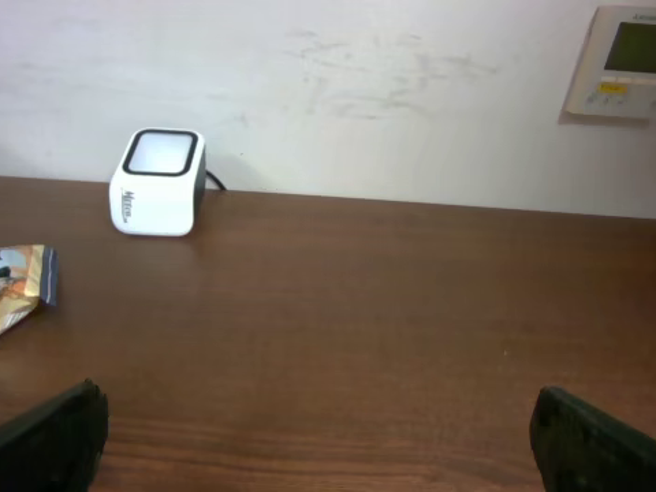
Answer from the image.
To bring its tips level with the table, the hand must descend 16.9 centimetres.
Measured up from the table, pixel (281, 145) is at 6.8 centimetres.
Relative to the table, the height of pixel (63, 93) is 11.6 centimetres.
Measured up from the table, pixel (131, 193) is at 5.1 centimetres.
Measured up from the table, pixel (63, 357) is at 0.0 centimetres.
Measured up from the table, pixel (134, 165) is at 6.9 centimetres.
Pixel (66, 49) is 17.0 centimetres above the table.
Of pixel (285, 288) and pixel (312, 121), pixel (312, 121) is higher.
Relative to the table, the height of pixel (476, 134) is 10.2 centimetres.
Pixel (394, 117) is 11.6 centimetres above the table.
